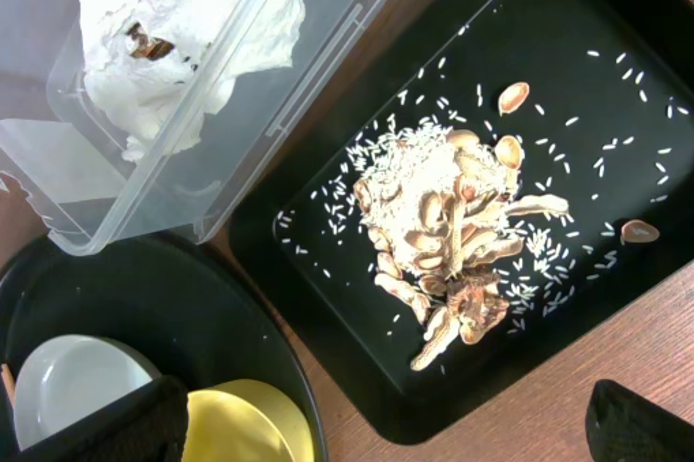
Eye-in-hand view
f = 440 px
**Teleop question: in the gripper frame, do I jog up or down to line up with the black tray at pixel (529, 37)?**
Up.

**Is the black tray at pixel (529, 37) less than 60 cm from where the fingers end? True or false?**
True.

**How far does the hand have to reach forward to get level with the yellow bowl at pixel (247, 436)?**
16.5 cm.

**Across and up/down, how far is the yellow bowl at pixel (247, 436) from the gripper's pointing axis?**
Left 10.4 cm / down 20.0 cm.

